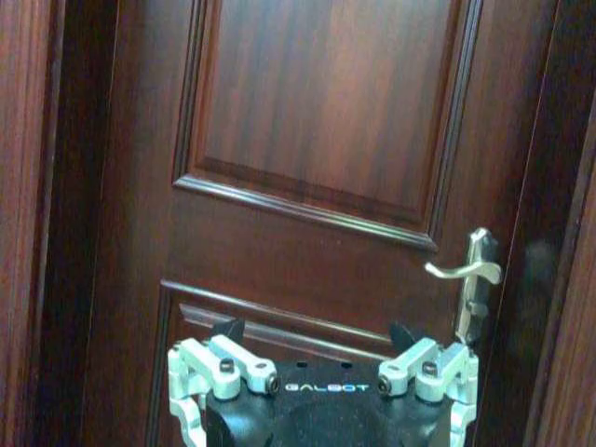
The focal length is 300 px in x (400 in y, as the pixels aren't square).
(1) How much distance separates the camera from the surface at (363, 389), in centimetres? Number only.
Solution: 13.0
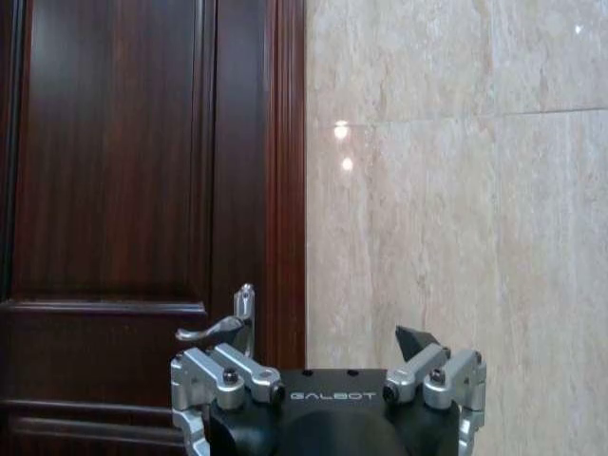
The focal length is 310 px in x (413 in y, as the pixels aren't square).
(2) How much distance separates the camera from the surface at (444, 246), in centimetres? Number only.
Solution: 39.7
